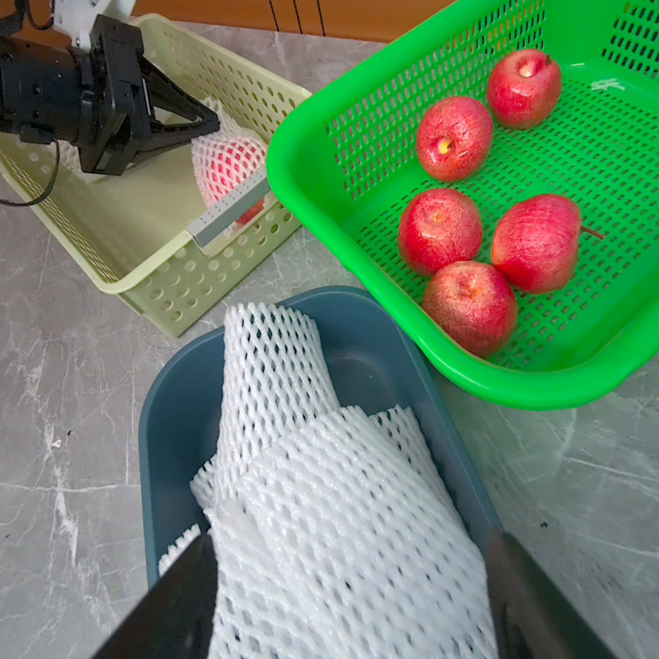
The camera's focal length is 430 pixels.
From the camera's view, which side of the red speckled apple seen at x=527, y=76, left or right, is farther from the gripper? -> right
Is it true that the red speckled apple is anywhere but the right half of the image? -> no
